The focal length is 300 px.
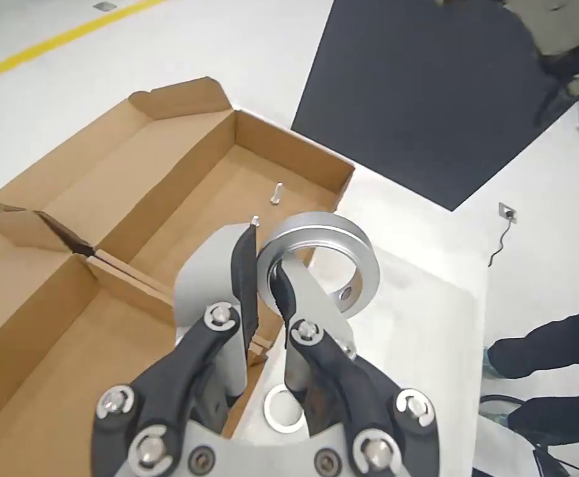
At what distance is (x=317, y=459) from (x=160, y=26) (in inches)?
103.57

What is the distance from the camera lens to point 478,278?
1.671ft

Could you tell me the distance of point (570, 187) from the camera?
2294 millimetres

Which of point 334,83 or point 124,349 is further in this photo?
point 334,83

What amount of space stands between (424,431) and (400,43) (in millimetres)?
1093

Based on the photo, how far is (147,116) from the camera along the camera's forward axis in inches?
22.39

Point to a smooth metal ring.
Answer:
(320, 222)

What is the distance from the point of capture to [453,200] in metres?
1.220

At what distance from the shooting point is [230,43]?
2.120m

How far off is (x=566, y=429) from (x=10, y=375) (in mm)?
1283

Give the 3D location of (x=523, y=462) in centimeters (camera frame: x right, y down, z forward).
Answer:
(57.7, 54.7, 69.3)

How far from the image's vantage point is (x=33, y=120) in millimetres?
1280

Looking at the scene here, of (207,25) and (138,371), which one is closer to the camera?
(138,371)

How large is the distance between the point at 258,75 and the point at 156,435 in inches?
88.08

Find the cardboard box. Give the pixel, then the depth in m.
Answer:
(30, 356), 0.264 m

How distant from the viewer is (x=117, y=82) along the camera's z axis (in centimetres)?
158.0

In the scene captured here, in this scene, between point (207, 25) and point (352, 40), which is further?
point (207, 25)

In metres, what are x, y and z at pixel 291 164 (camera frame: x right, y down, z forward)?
(0.003, -0.126, 0.514)

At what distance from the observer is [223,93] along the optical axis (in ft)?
1.542
